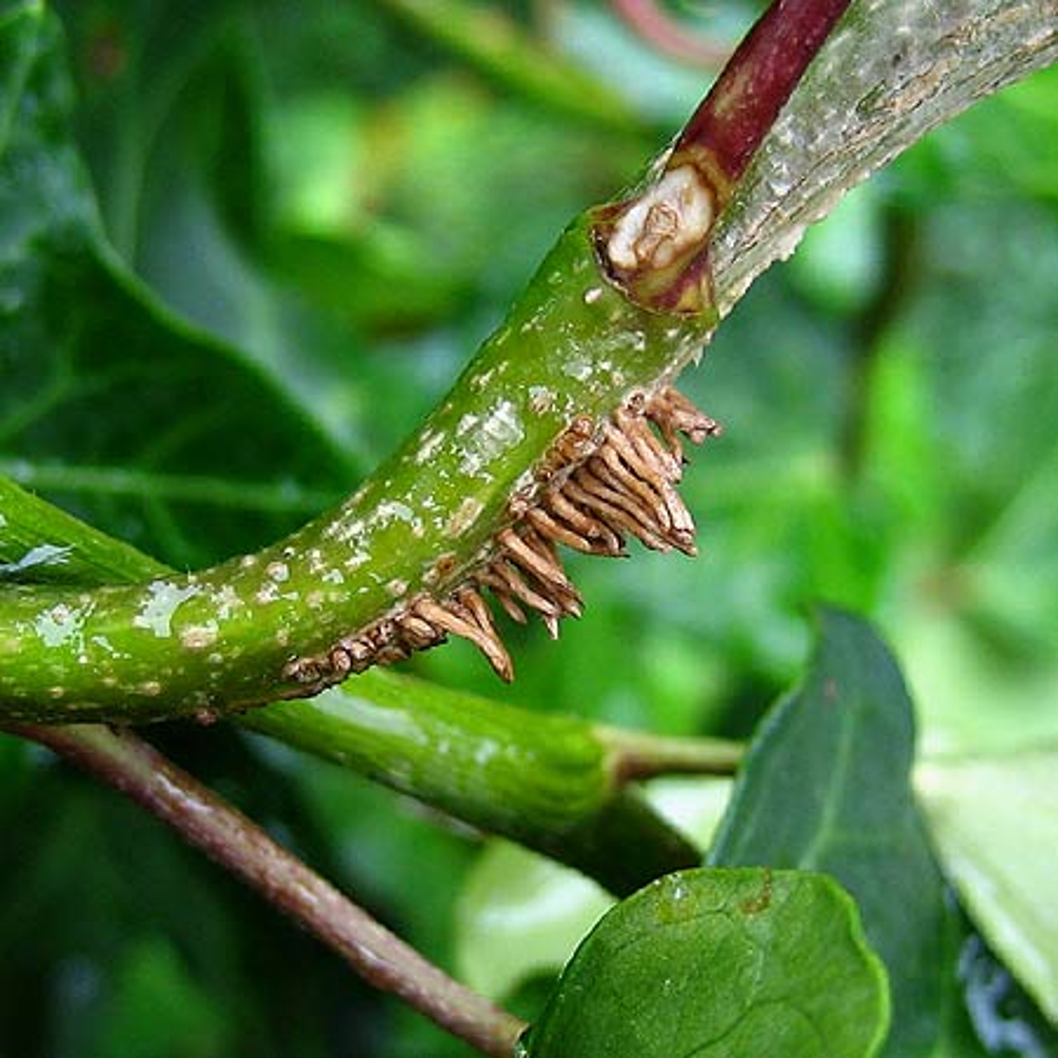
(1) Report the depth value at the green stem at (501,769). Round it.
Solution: 13 centimeters
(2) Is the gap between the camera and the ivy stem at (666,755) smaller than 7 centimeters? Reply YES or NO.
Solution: NO
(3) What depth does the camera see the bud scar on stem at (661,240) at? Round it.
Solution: 10 centimeters
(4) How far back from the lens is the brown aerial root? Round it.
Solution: 10 centimeters
